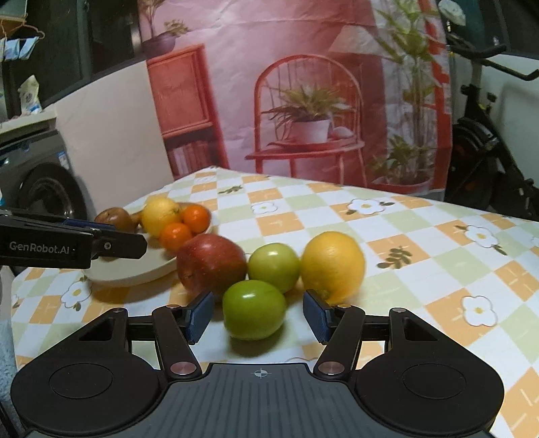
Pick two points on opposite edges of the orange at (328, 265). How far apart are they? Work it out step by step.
Real size ~ 5.5 cm
Endpoints: (301, 254), (363, 280)
Size in pixels = sqrt((363 - 301)**2 + (280 - 254)**2) = 67 px
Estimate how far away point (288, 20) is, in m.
0.632
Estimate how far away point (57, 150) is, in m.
0.919
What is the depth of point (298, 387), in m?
0.051
